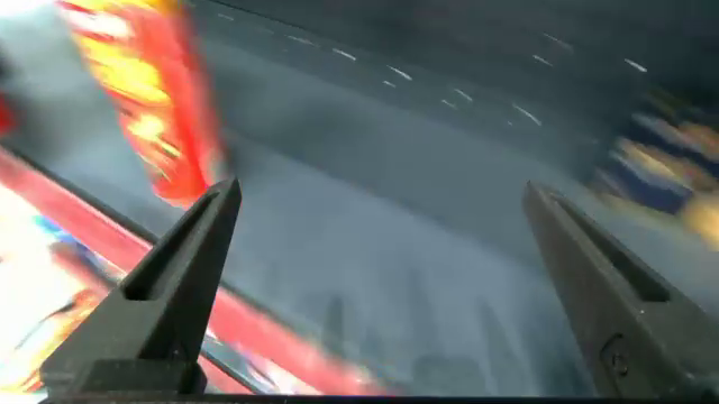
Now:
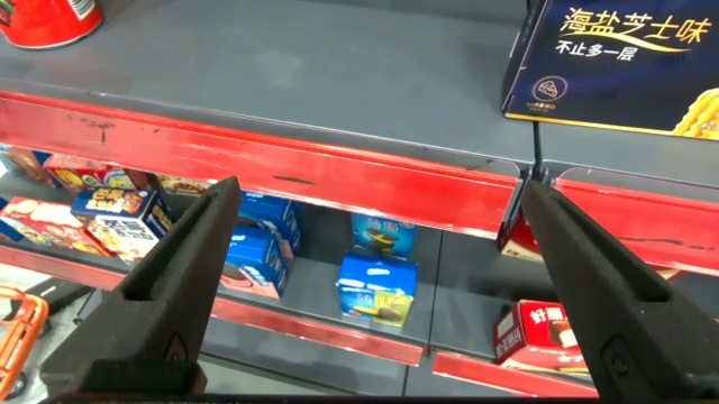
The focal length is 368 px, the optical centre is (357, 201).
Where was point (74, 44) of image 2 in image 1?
hidden
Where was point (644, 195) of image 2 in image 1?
out of view
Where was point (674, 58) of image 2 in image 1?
out of view
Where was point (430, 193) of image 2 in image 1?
out of view
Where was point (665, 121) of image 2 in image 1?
out of view
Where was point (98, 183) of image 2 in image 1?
hidden
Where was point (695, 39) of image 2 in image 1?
out of view
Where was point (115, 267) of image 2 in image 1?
hidden
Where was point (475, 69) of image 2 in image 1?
[531, 342]
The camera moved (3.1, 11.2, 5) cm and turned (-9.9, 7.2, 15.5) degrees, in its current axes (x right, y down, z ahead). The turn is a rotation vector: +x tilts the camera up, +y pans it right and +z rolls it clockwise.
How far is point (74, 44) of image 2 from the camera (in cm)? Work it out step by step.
In image 1: hidden, so can't triangulate
Estimated depth: about 27.4 cm
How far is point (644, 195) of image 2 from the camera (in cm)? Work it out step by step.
In image 1: out of view, so can't triangulate
Estimated depth: about 18.6 cm
